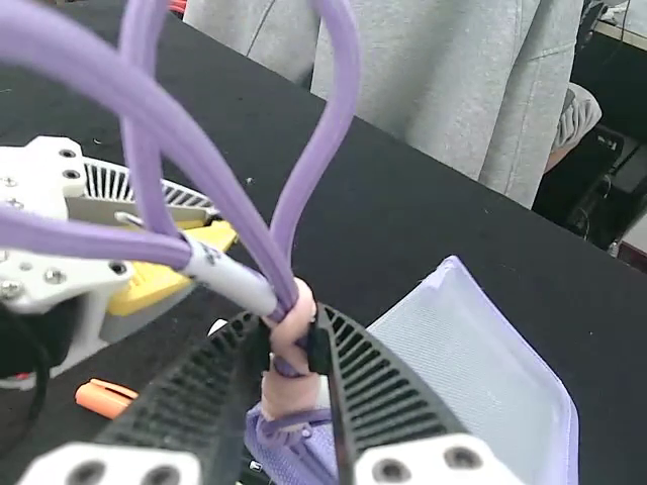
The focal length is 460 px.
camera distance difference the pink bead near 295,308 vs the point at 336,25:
2.4 centimetres
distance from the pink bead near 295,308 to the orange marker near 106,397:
18.3 centimetres
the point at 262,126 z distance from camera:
45.2 centimetres
